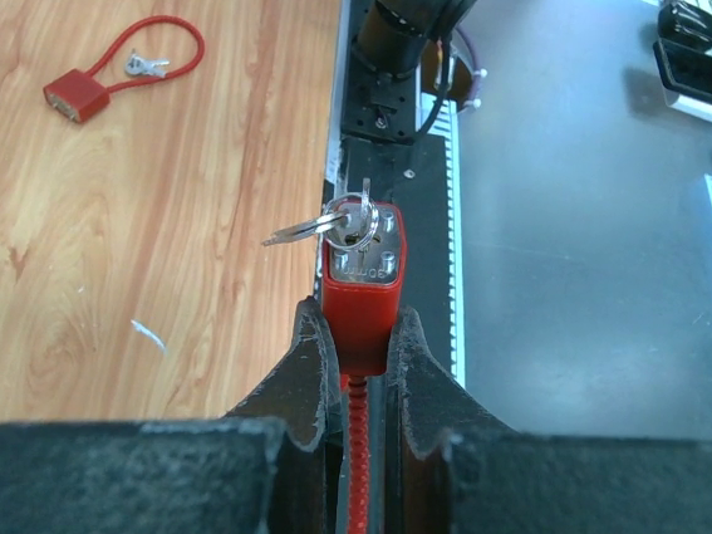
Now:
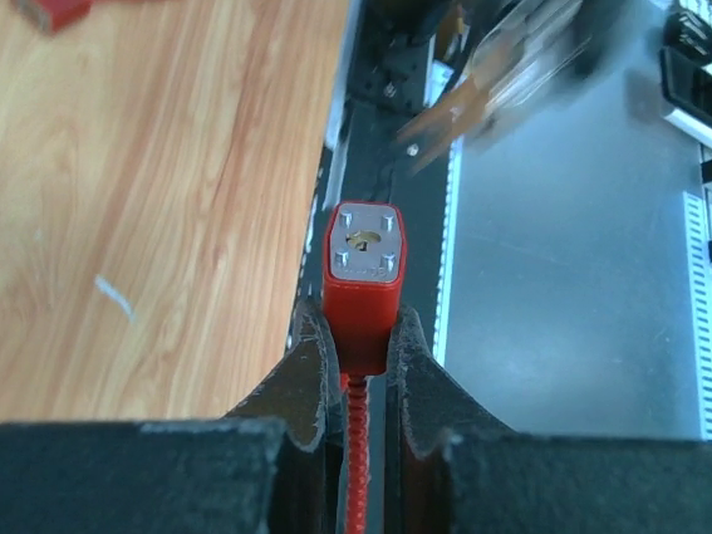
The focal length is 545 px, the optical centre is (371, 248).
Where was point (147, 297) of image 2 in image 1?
[177, 332]
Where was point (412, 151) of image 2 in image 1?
[409, 174]
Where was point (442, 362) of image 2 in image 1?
[463, 366]
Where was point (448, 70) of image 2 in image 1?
[433, 97]
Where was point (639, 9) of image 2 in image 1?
[628, 9]
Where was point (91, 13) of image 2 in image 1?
[111, 101]
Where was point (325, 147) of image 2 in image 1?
[326, 183]
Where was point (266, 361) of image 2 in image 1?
hidden
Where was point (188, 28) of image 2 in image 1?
[194, 100]
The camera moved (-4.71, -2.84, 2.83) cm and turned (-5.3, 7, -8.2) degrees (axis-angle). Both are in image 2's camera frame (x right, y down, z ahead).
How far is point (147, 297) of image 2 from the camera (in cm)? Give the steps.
In image 1: (177, 332)
Lens distortion: small
With the camera's turn undone = (177, 332) rotated by (5.3, -7, 8.2) degrees = (93, 250)
Parallax in x = 93 - 147 = -54 px
Pixels from centre = 93 - 371 = -278 px
Depth = (focal length · move right - pixels from centre · move ahead) / parallax = (545 · (-4.71) - (-278) · 2.83) / (-54) = (-2566.95 - (-786.74)) / (-54) = -1780.21 / (-54) = 33.0 cm
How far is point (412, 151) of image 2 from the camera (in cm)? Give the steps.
In image 1: (409, 174)
Lens distortion: small
With the camera's turn undone = (409, 174) rotated by (5.3, -7, 8.2) degrees = (357, 124)
Parallax in x = 357 - 412 = -55 px
Pixels from centre = 357 - 371 = -14 px
Depth = (focal length · move right - pixels from centre · move ahead) / parallax = (545 · (-4.71) - (-14) · 2.83) / (-55) = (-2566.95 - (-39.62)) / (-55) = -2527.33 / (-55) = 46.0 cm
